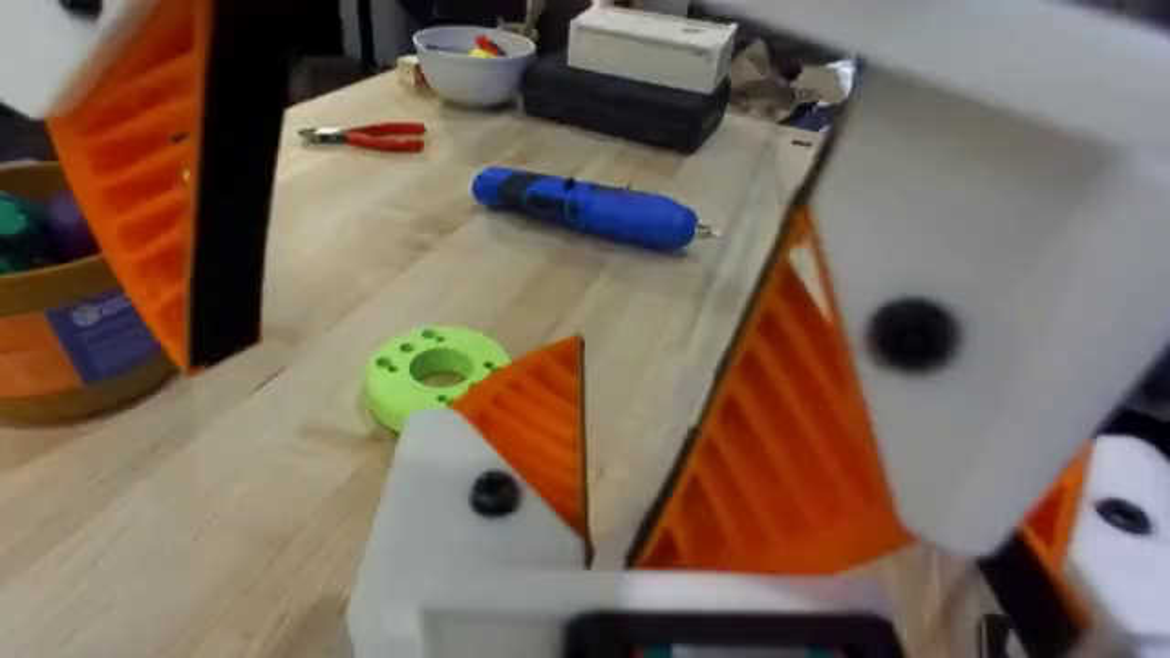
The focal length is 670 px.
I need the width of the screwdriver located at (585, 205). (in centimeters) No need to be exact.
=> About 4 cm
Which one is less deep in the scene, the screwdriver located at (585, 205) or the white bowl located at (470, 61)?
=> The screwdriver
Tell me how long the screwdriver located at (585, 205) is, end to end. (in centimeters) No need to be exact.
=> About 21 cm
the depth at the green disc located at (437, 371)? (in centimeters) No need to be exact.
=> About 42 cm
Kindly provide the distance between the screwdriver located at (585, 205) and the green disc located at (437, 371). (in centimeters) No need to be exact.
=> About 23 cm
